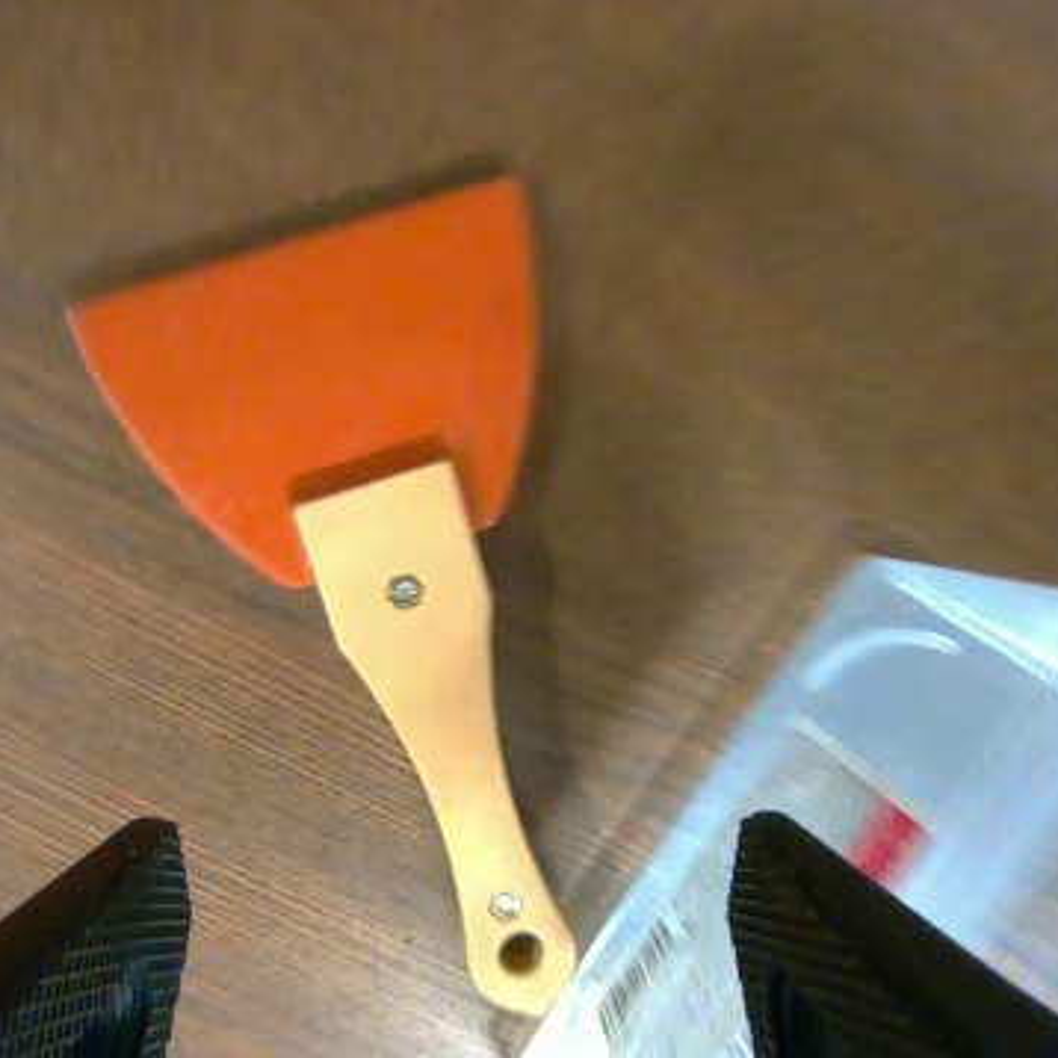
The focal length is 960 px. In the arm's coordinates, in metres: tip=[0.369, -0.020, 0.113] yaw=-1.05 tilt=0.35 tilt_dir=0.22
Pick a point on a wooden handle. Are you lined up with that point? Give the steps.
Wooden handle: pixel (388, 530)
Where the gripper would land: (408, 627)
Gap right in the image ≈ -0.005 m
Gap up in the image ≈ 0.020 m
Image right, in the arm's axes = (cos(yaw), sin(yaw)) = (cos(-1.05), sin(-1.05)) = (0.498, -0.867)
Image up, in the arm's axes = (-sin(yaw), cos(yaw)) = (0.867, 0.498)
Move = gap right × image right + gap up × image up = -0.005 × (0.498, -0.867) + 0.020 × (0.867, 0.498) = (0.015, 0.014) m
Goal = tip + move = (0.369, -0.020) + (0.015, 0.014) = (0.384, -0.006) m
Length of the move = √(0.015² + 0.014²) = 0.021 m
Lined up (within 0.02 m)? 0.021 ≥ 0.02, so no
